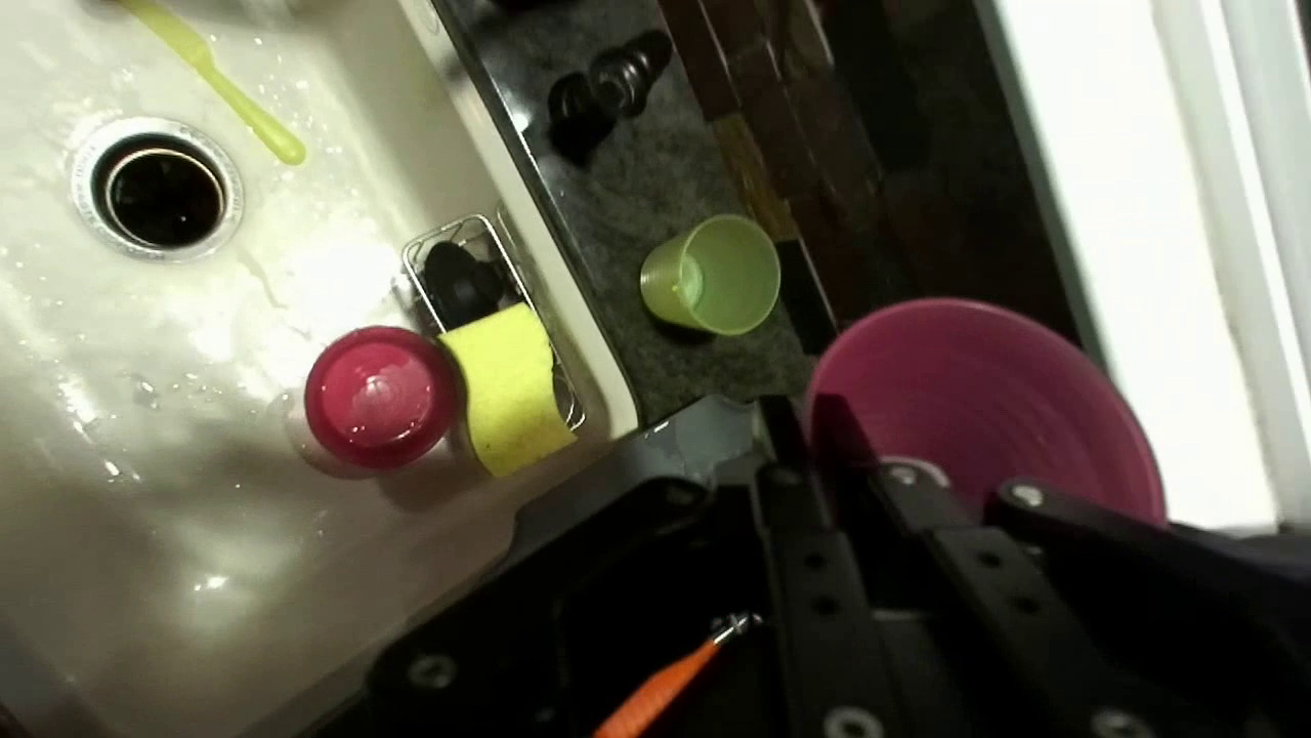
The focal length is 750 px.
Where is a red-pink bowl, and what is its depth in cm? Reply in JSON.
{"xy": [379, 399], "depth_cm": 65.5}
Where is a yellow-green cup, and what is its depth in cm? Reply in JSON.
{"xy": [716, 277], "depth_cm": 52.3}
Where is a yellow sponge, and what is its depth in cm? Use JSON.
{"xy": [511, 390], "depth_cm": 55.9}
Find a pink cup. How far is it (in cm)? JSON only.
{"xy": [995, 399], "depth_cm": 17.9}
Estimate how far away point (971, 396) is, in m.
0.181
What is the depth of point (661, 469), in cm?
53.2
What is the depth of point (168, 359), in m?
0.601
